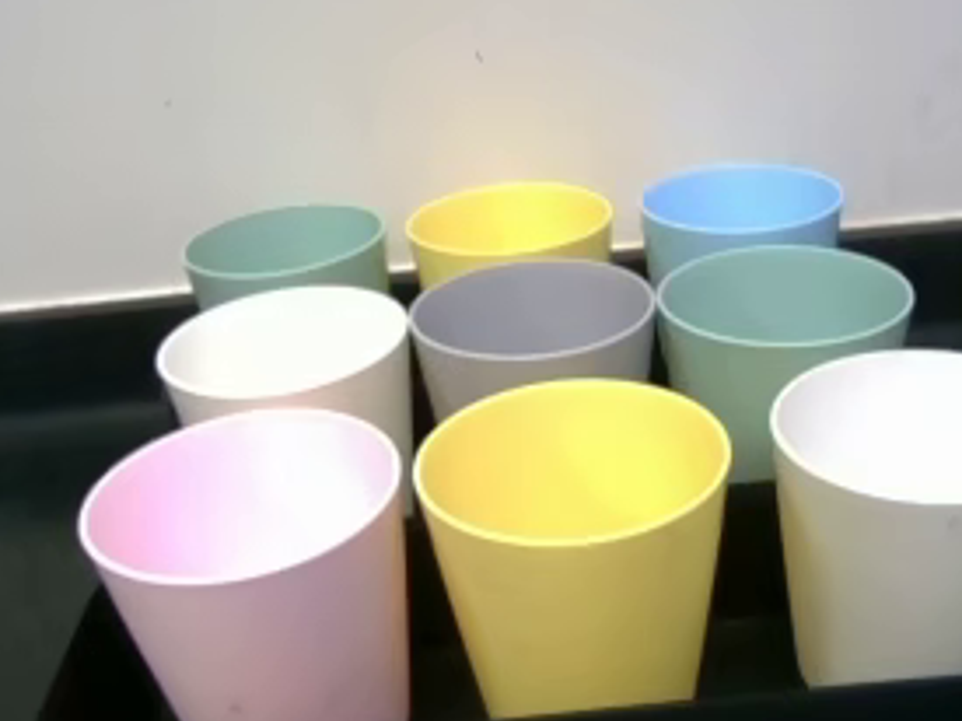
Q1. Width of the yellow cup @ (575, 467) please. [cm] No need to be exact.
A1. 6 cm.

Q2. Work out how far the yellow cup @ (575, 467) is from the camera's viewpoint. [cm] No need to be exact.
A2. 30 cm.

